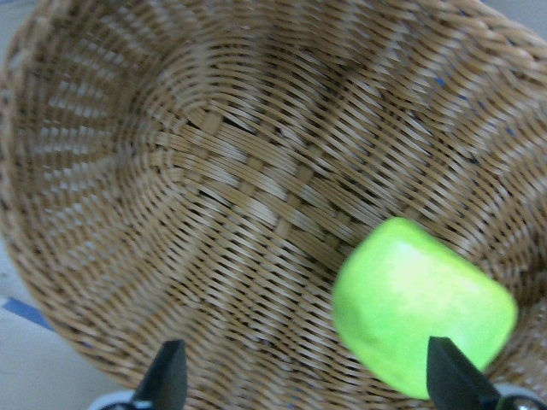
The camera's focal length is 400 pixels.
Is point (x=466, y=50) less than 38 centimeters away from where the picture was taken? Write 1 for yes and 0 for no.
1
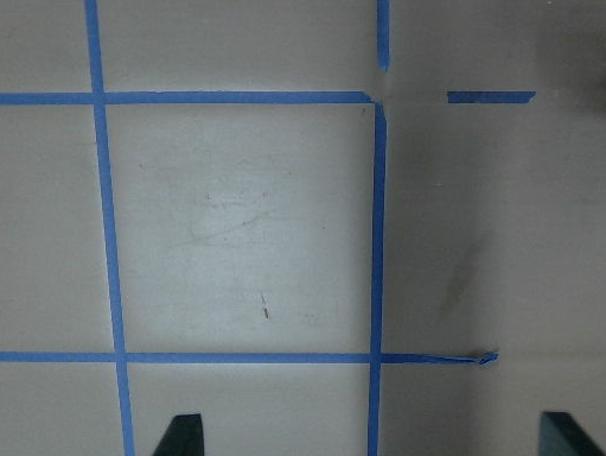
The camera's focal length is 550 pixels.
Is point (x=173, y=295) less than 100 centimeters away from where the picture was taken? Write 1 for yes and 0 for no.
1
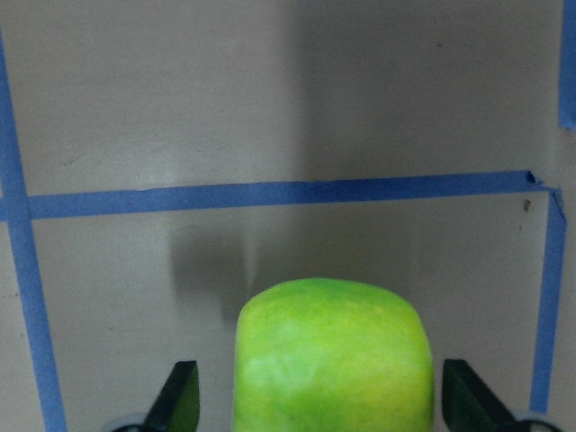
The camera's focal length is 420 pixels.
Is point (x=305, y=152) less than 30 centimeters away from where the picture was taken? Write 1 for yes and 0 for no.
1
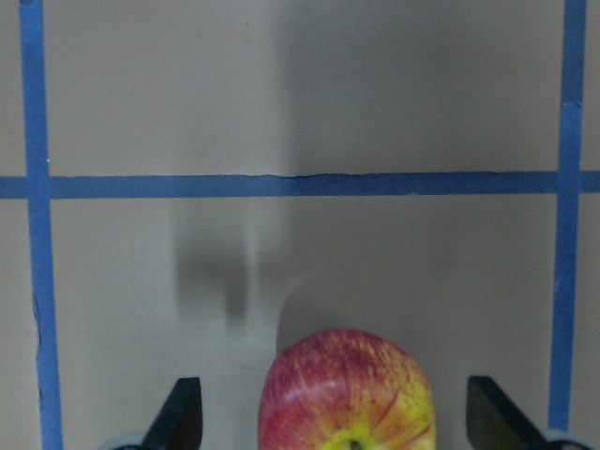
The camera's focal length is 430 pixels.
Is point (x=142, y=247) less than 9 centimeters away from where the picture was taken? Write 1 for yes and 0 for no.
0
